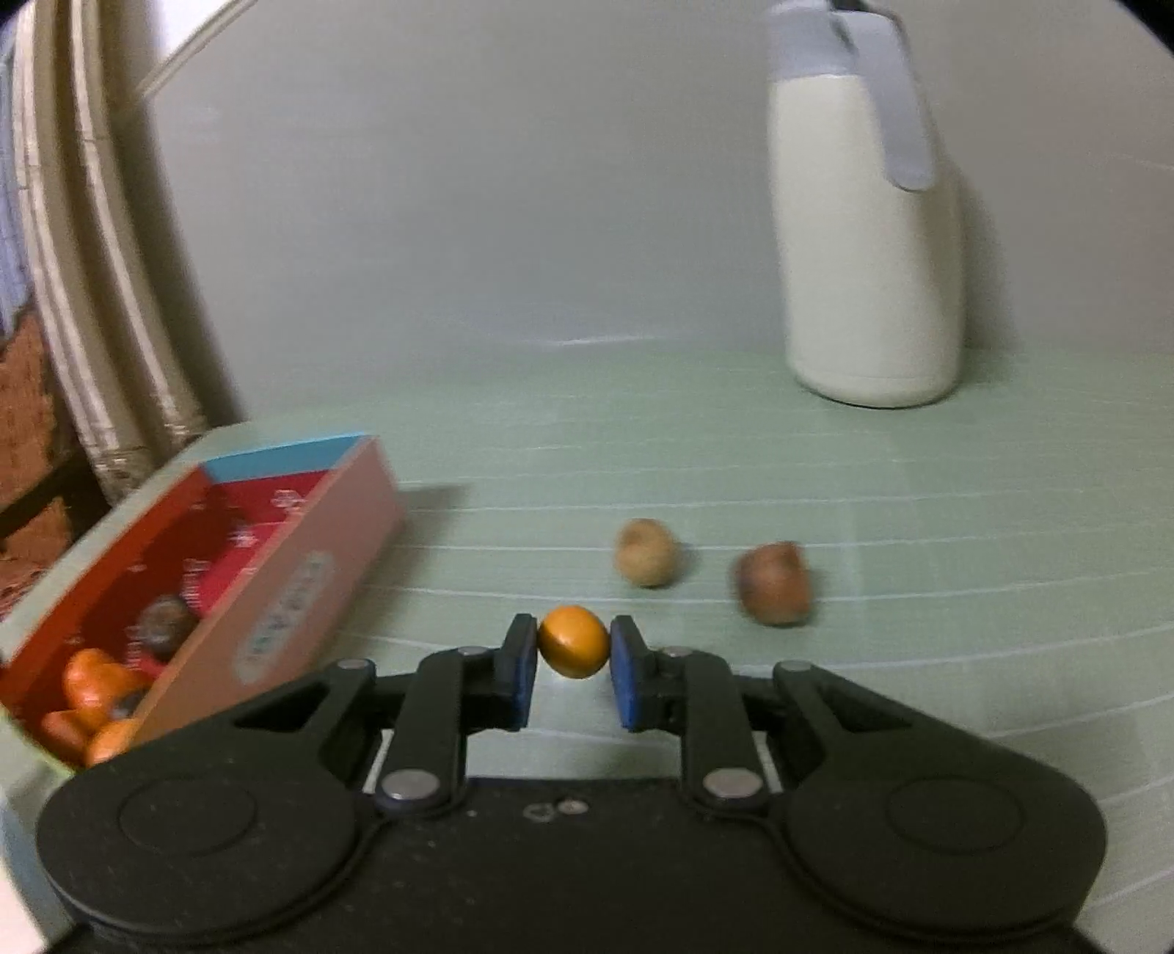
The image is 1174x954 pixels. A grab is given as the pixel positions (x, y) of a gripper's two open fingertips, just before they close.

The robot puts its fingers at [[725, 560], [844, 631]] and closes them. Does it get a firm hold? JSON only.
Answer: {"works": true}

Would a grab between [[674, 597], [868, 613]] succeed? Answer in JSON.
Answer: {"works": true}

